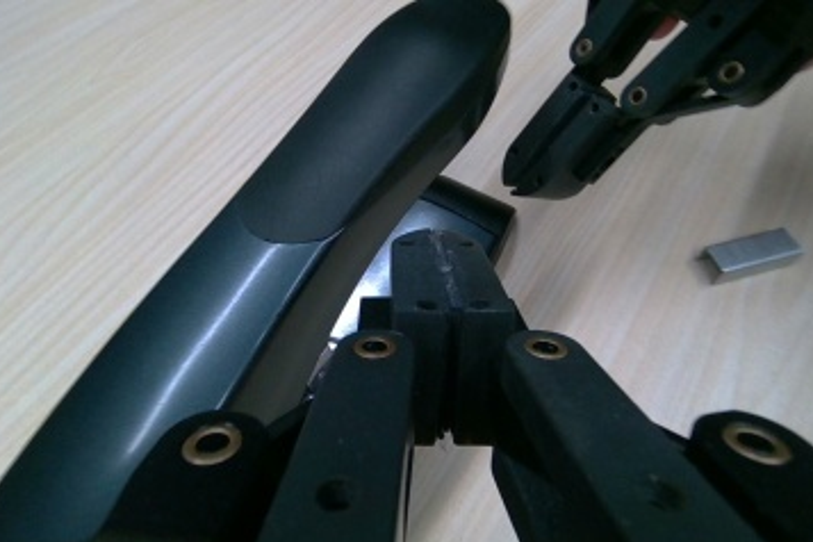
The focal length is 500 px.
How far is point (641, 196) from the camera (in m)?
0.222
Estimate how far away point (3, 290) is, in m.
0.219
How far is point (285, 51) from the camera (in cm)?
29.9
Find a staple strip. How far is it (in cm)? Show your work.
Position in the image: (754, 253)
Endpoints: (747, 235), (757, 272)
Size in pixels = √((757 - 747)² + (272 - 235)²) = 38 px
Actual size ≈ 1.6 cm
Depth = focal length × actual size / size in pixels = 500 × 1.6 / 38 = 21.1 cm
